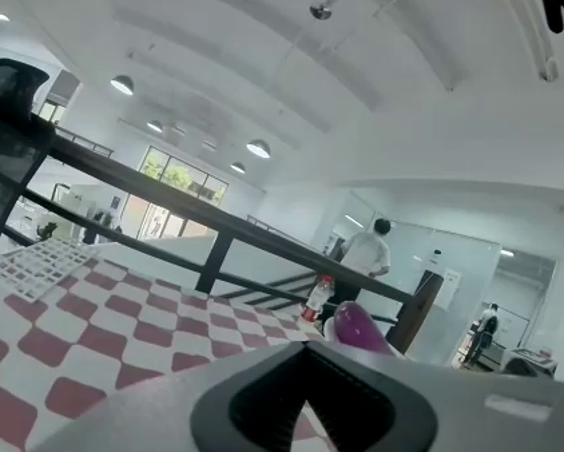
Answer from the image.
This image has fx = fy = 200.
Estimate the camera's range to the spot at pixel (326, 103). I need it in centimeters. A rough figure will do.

363 cm.

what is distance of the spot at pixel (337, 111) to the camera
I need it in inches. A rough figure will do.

146 in.

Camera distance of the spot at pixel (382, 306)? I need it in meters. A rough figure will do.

3.41 m.

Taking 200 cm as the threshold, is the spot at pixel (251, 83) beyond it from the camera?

Yep.

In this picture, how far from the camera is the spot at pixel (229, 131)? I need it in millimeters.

5582 mm.

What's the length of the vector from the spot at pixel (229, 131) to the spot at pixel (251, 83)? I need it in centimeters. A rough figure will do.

201 cm.

